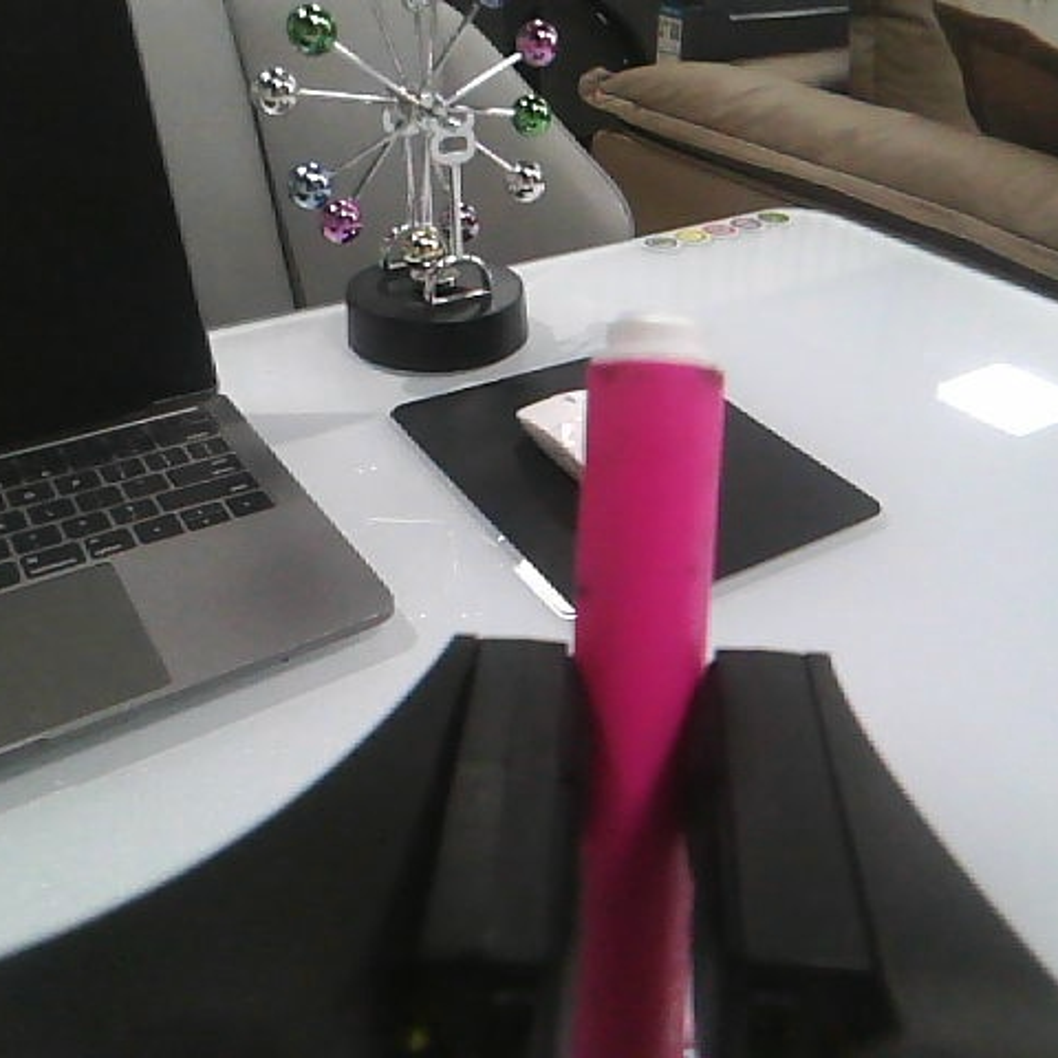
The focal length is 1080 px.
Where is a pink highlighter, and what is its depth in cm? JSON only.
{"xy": [649, 512], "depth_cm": 10.5}
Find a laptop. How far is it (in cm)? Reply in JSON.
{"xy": [135, 556], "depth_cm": 43.8}
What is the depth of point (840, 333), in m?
0.673
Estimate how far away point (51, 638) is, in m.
0.395
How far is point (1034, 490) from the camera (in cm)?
52.6
